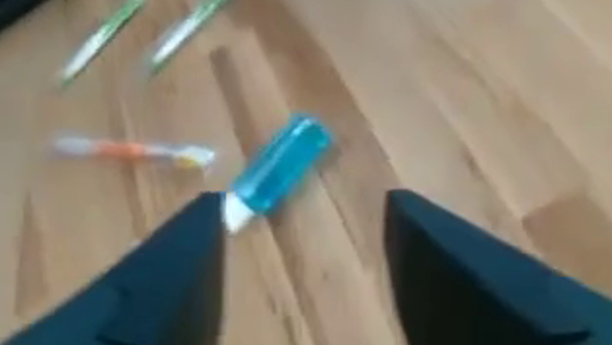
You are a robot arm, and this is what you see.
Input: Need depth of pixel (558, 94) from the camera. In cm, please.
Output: 37.7 centimetres
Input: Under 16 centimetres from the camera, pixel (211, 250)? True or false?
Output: true
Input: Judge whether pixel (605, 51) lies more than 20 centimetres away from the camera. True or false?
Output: true
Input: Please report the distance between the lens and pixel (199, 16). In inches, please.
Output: 21.3 inches
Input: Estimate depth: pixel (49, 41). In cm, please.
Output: 63.0 centimetres
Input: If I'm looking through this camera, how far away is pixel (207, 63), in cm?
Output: 51.4 centimetres
